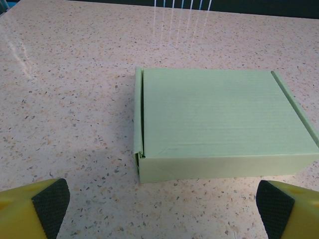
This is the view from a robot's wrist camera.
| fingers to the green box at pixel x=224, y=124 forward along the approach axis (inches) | 2.9 |
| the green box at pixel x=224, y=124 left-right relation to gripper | right |
